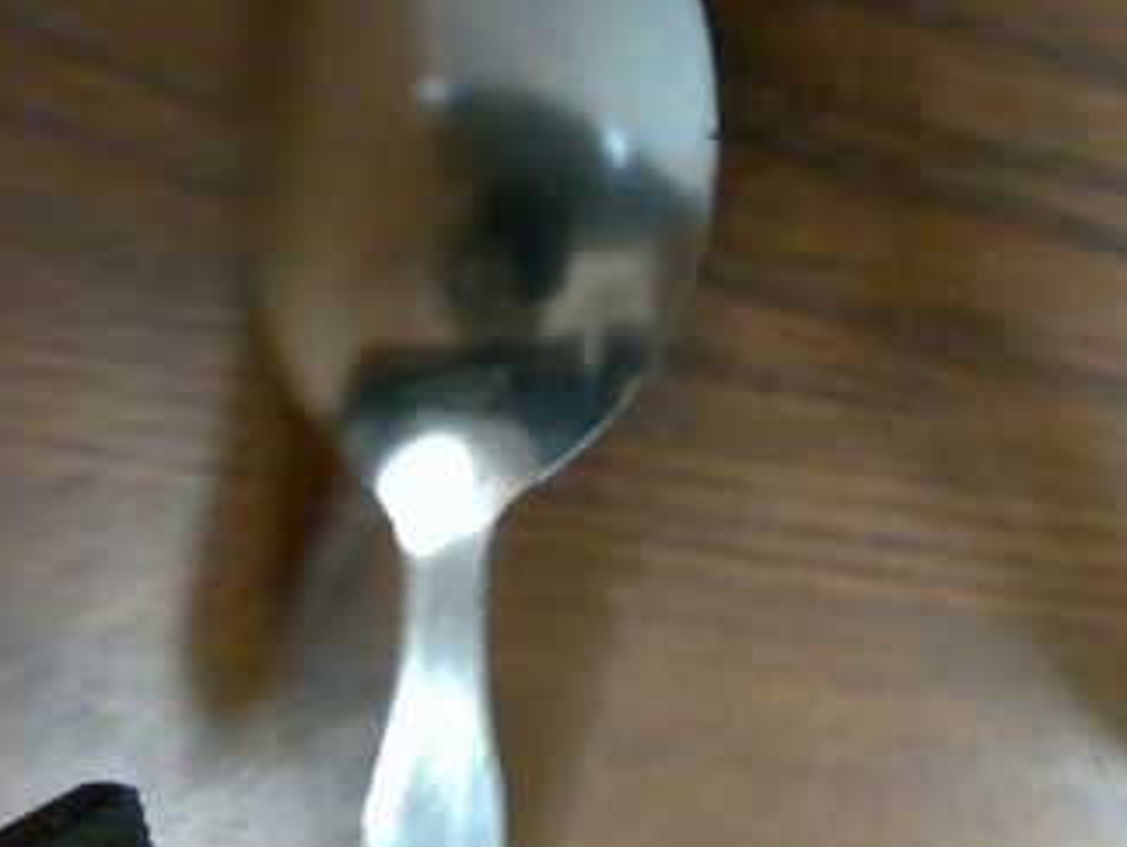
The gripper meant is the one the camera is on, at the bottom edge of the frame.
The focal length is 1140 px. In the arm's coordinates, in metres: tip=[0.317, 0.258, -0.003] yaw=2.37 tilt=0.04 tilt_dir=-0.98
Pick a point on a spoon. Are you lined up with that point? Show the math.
Spoon: pixel (491, 222)
Spot straight below the gripper: (695, 773)
Gap right in the picture ≈ -0.012 m
Gap up in the picture ≈ 0.052 m
Picture right, in the arm's axes = (cos(yaw), sin(yaw)) = (cos(2.37), sin(2.37)) = (-0.717, 0.697)
Picture up, in the arm's axes = (-sin(yaw), cos(yaw)) = (-0.697, -0.717)
Move = gap right × picture right + gap up × picture up = -0.012 × (-0.717, 0.697) + 0.052 × (-0.697, -0.717) = (-0.028, -0.046) m
Target = tip + move = (0.317, 0.258) + (-0.028, -0.046) = (0.289, 0.212) m
Distance to move = √((-0.028)² + (-0.046)²) = 0.054 m
Lined up (within 0.02 m)? 0.054 ≥ 0.02, so no
